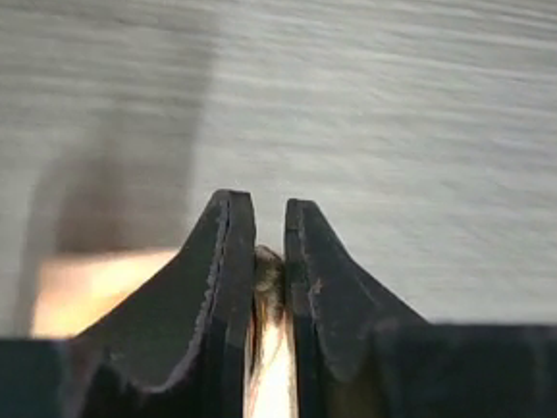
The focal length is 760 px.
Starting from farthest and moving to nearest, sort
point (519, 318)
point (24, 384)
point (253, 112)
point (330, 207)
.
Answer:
1. point (519, 318)
2. point (330, 207)
3. point (253, 112)
4. point (24, 384)

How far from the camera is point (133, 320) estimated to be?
0.278 feet

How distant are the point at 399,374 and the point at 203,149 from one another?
173mm

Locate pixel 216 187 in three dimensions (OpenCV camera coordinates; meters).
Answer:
(-0.017, -0.006, 0.211)

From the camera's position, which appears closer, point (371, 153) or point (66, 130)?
point (66, 130)

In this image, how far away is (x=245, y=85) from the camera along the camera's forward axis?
198mm

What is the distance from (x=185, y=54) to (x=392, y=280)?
0.102 m

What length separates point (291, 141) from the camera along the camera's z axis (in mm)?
210

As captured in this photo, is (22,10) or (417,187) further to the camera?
(417,187)

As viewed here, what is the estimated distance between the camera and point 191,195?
0.211m

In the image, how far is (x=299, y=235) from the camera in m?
0.115

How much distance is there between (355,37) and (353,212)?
5.5 centimetres

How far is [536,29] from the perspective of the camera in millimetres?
214

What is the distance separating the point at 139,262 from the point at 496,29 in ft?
0.395

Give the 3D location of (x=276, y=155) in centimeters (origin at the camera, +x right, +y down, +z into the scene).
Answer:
(-0.1, -1.5, 21.1)

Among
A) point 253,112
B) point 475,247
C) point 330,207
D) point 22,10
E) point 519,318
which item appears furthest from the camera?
point 519,318

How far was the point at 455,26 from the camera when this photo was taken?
0.206 meters

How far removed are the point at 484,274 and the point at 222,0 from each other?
0.430 feet

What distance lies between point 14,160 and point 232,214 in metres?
0.088

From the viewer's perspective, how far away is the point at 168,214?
0.694 ft

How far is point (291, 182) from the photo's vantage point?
21.7 centimetres

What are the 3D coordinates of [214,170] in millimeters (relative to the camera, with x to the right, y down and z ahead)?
(-17, -11, 209)

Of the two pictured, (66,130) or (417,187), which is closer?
(66,130)
